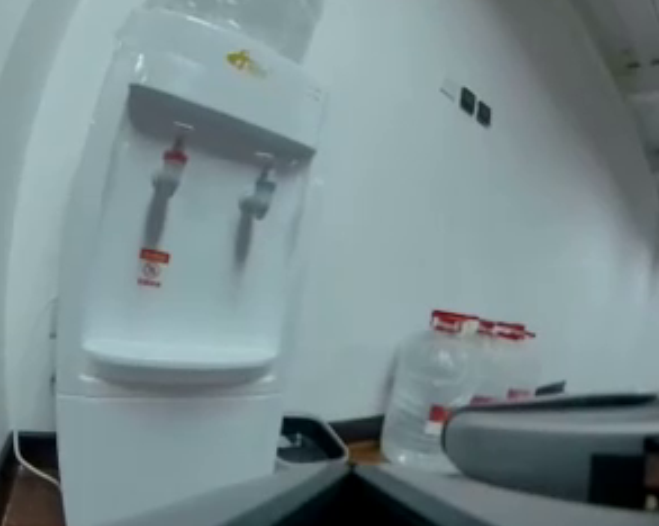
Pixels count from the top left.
Prompt: Guess how far the surface at (450, 225) is from the lens. Measure in inches. No need to be exact. Tell me briefly.
Response: It's 47 inches away.

Prompt: The surface at (358, 428) is how far from the surface at (354, 367)? Measure in inches. No need to be exact. Tell me briefly.
Response: My estimate is 8 inches.

Prompt: Where in the image can you see the white cabinet door? Don't guess: give 'missing' if it isn't shown.
Response: (160, 443)

